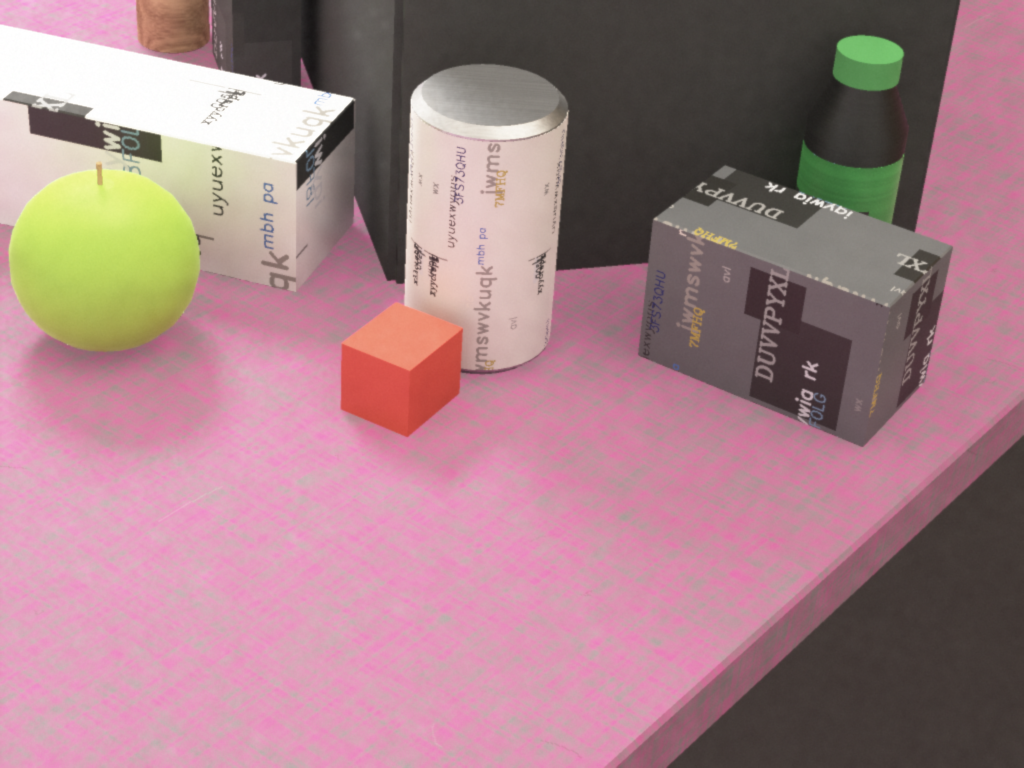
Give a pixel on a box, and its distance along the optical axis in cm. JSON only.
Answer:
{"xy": [792, 302], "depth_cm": 84.9}

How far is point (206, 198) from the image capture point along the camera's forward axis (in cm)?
92.6

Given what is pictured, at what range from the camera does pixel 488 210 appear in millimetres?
841

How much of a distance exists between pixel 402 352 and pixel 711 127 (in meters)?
0.203

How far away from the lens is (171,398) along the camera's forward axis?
2.832ft

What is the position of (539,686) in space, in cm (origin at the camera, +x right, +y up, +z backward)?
(1.0, -10.9, -72.9)

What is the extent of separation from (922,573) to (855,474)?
1210 millimetres

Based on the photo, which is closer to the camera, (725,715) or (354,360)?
(354,360)

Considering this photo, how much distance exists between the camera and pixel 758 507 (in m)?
0.824

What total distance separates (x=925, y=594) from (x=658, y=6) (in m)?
1.201

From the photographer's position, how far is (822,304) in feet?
2.758

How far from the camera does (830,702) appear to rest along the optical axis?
6.085 feet

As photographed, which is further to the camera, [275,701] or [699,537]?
[699,537]

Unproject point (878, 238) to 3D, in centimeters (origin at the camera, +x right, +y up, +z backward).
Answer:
(15.7, 6.2, -86.7)

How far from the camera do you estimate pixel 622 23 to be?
35.53 inches

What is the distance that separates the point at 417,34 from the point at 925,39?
0.801 ft

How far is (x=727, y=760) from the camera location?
5.857ft

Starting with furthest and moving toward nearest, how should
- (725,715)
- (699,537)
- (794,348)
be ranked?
(725,715) > (794,348) > (699,537)
